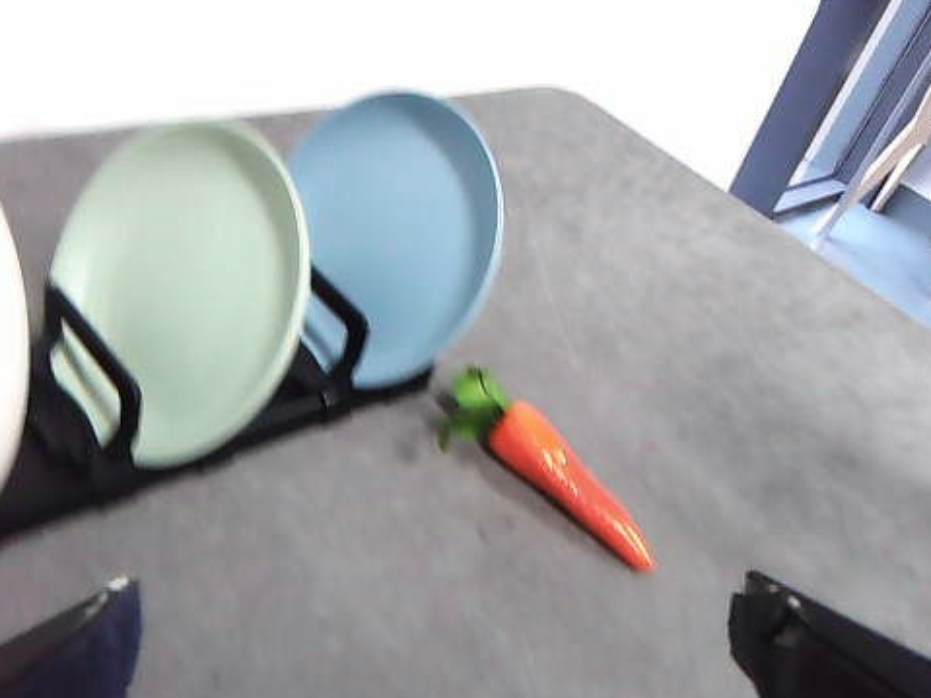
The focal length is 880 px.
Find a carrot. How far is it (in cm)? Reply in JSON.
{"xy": [516, 430], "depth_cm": 59.7}
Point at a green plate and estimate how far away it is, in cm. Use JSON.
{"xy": [183, 255], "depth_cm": 53.7}
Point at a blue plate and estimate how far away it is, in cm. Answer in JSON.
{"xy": [395, 174], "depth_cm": 61.1}
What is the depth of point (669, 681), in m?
0.520
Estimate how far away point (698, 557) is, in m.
0.603
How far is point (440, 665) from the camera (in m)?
0.485
